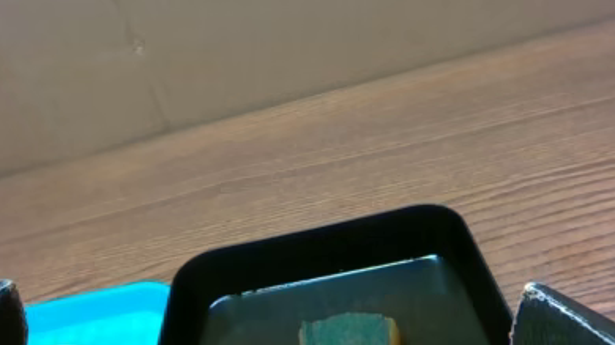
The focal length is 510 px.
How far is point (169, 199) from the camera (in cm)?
50.6
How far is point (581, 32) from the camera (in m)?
0.57
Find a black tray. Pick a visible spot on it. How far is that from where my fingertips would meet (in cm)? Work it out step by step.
Where the fingertips would meet: at (265, 310), depth ≈ 9.5 cm
Black tray: at (391, 263), depth ≈ 33.7 cm
Ahead = object depth - fingertip depth = 33.7 - 9.5 = 24.2 cm
Right of the fingertips ≈ 8.3 cm
Down from the fingertips ≈ 5.9 cm
Total distance = √(ahead² + right² + down²) = √(24.2² + 8.3² + 5.9²) = 26.3 cm
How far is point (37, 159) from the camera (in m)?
0.69
